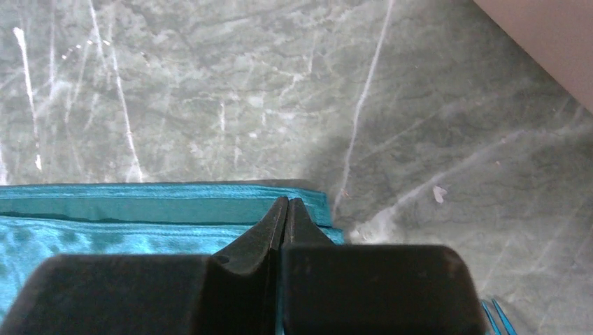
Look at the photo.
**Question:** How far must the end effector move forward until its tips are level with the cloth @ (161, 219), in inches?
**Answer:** 0.6 inches in the pointing direction.

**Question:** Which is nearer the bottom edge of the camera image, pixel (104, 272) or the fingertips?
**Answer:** Pixel (104, 272) is nearer the bottom of the camera image than the fingertips.

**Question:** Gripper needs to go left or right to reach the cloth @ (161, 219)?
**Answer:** My answer: left.

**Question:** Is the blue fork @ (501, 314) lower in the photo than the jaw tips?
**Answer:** Yes.

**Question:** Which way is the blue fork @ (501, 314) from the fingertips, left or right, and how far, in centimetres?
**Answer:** I'd say 11.1 centimetres right.

